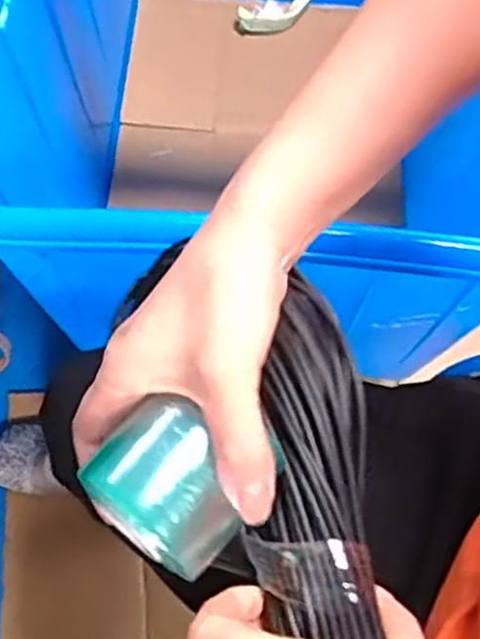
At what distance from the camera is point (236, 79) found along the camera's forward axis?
1208 millimetres

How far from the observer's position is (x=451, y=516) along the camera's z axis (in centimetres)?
47.2

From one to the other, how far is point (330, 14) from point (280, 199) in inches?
42.09

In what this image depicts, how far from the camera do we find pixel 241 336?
288 mm

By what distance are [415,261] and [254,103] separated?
0.768 metres

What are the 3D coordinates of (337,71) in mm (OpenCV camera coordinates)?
(39, -100, 292)

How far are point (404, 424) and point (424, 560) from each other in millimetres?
83

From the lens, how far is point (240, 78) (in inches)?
47.54

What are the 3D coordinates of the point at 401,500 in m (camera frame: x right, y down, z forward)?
(0.102, 0.113, 0.475)

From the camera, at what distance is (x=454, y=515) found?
472 mm

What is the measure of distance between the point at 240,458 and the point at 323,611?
0.242 ft

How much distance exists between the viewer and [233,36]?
1.207m

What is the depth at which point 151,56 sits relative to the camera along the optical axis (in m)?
1.174

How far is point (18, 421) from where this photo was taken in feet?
3.385

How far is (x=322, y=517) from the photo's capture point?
11.97 inches

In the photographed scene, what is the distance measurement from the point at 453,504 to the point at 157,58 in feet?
3.049

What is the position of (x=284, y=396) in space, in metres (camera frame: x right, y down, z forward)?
(0.019, 0.033, 0.330)
